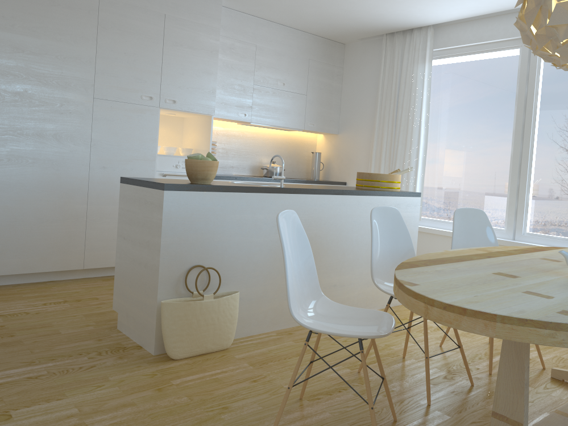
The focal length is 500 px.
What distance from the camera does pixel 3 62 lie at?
372cm

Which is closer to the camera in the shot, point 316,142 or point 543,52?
point 543,52

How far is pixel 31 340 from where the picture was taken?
2902 millimetres

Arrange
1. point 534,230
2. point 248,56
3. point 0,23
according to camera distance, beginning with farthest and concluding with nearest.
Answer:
1. point 248,56
2. point 534,230
3. point 0,23

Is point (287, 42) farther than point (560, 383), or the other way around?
point (287, 42)

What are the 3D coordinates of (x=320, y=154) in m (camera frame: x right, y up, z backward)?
(0.47, 0.75, -6.44)

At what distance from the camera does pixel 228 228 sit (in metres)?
3.04

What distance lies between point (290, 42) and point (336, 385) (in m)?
4.24

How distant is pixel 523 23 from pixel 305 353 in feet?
6.82

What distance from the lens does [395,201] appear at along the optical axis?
4.08 m

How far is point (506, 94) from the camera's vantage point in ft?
15.9

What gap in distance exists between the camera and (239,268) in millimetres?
3131

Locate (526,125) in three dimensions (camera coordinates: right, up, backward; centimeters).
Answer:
(227, 82, -467)

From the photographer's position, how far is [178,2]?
4.56 metres

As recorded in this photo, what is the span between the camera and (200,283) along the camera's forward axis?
2.96m

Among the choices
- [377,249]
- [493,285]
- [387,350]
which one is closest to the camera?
[493,285]

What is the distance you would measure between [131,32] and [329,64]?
2.67 metres

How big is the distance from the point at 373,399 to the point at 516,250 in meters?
1.10

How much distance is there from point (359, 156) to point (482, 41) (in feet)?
6.30

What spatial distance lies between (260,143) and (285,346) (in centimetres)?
344

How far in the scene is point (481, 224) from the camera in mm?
3384

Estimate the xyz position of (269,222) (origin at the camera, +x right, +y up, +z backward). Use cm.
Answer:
(-9, -6, -325)

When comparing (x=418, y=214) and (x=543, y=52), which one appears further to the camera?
(x=418, y=214)
